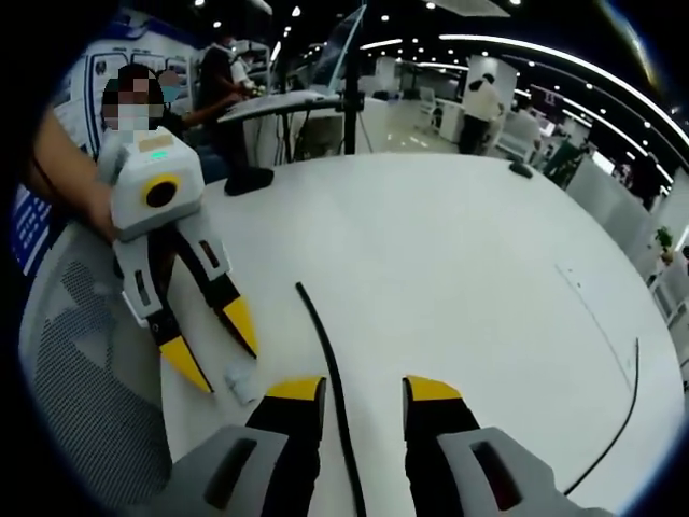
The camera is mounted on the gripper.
depth reading for the point at (192,184) ... 120 millimetres
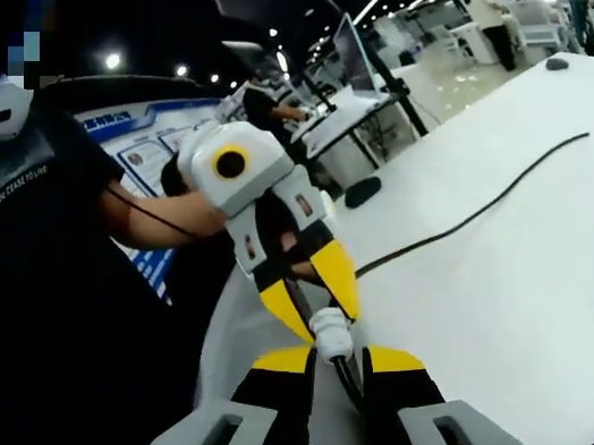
depth reading for the point at (497,314) ... 172 millimetres
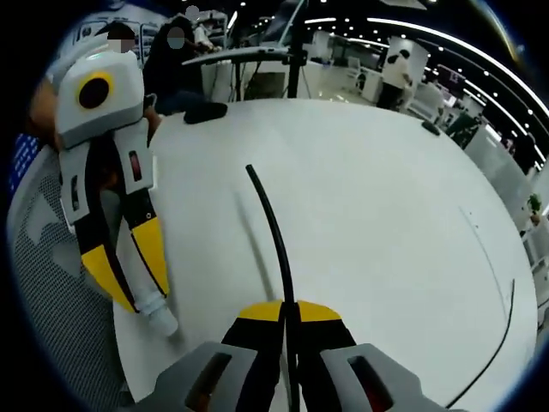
depth reading for the point at (390,120) ... 457 millimetres
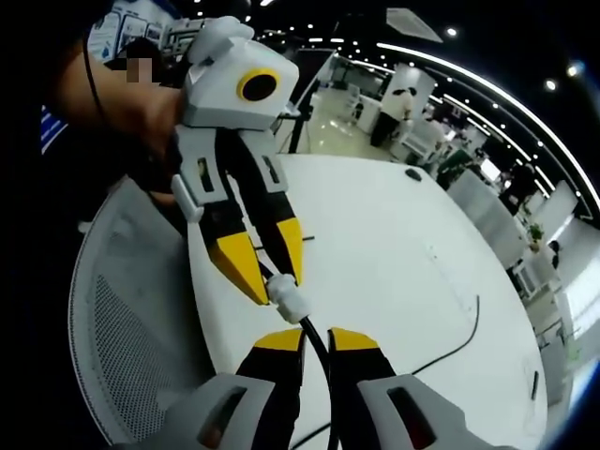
depth reading for the point at (413,223) ... 583 millimetres
